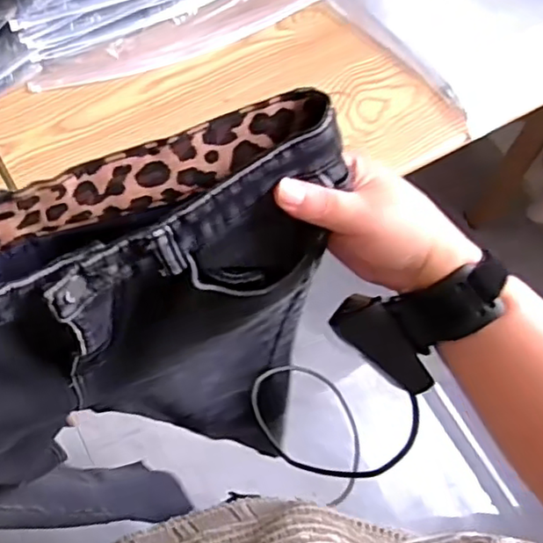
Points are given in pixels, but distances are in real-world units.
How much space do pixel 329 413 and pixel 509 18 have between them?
0.869m

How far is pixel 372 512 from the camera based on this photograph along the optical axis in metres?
1.513

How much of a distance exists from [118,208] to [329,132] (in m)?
0.112

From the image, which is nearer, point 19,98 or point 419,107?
point 19,98

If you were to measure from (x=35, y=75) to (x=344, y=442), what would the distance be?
105.1 centimetres

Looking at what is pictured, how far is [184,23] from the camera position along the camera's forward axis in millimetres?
887

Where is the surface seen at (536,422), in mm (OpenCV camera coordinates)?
(153, 92, 399)

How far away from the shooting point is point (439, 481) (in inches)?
59.09

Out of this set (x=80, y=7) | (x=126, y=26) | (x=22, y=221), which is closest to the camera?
(x=22, y=221)

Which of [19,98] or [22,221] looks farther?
[19,98]

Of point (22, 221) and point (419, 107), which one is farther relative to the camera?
point (419, 107)

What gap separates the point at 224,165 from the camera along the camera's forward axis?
12.50 inches

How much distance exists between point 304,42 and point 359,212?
2.150 ft

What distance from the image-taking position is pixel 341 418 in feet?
4.765

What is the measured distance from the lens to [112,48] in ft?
2.757

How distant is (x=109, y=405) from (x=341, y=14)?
27.28 inches

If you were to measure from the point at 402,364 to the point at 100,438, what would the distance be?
42.70 inches

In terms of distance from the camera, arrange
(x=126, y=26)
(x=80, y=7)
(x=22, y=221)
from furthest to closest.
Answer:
(x=126, y=26)
(x=80, y=7)
(x=22, y=221)

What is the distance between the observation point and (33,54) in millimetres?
774

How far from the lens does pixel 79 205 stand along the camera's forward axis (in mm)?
286

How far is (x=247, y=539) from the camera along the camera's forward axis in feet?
1.325

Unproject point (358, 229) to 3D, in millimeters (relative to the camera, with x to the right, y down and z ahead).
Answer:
(44, -22, 351)

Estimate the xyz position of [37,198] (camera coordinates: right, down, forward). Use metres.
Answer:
(-0.110, -0.035, 0.269)
